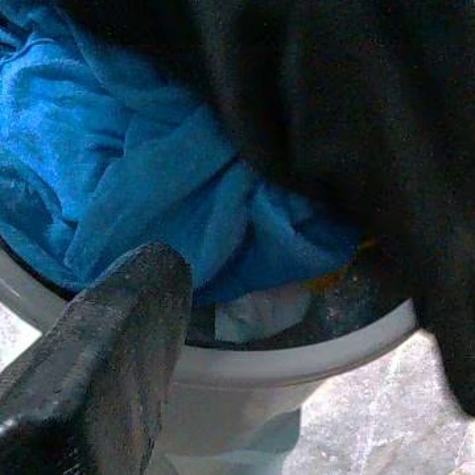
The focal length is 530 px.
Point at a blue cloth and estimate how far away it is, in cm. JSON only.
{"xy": [93, 157], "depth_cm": 25.4}
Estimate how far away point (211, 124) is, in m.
0.235
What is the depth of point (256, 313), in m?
0.329
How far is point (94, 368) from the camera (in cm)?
6.3
